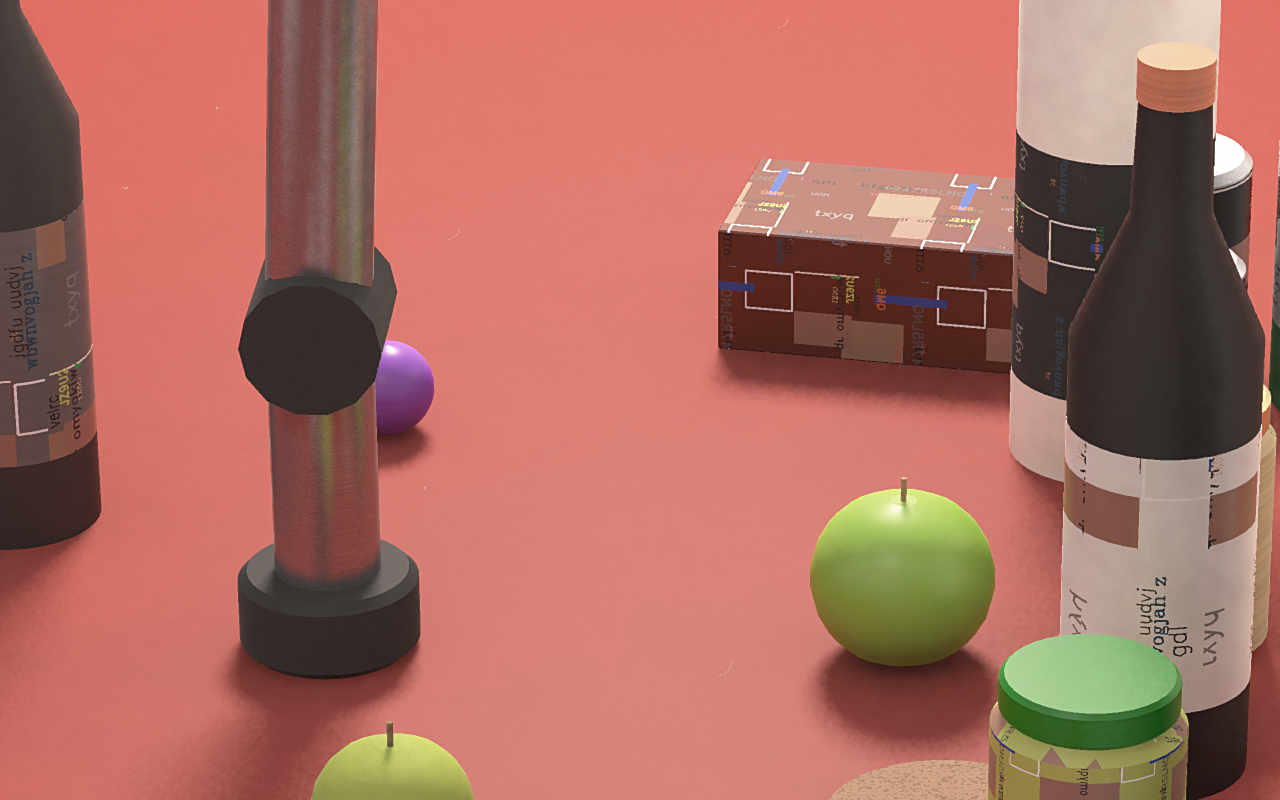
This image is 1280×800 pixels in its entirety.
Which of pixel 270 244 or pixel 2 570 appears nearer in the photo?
pixel 270 244

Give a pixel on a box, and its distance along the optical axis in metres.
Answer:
(869, 266), 2.404 metres

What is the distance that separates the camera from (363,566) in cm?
213.4

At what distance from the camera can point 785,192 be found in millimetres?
2457

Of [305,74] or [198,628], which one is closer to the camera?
[305,74]

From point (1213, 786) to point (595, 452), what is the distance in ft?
1.345

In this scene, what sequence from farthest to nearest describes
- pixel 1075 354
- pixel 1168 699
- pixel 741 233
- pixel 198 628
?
pixel 741 233 > pixel 198 628 > pixel 1075 354 > pixel 1168 699

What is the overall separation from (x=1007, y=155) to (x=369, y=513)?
64.0cm

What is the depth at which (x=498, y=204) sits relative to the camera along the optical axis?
2.608 metres

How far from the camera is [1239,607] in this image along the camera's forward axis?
2.011m

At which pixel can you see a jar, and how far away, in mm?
(1088, 723), 1843 mm

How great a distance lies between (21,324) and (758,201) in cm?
40.7

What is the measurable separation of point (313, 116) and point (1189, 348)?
0.363m

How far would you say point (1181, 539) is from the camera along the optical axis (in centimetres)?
198.3

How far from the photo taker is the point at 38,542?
2.250m

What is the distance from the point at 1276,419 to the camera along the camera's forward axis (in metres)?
2.362

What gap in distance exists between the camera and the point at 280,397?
2085mm

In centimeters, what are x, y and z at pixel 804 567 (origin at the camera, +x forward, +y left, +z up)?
(222.6, -7.1, -7.3)

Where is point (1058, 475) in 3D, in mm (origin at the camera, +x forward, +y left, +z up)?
(2303, -188, -34)
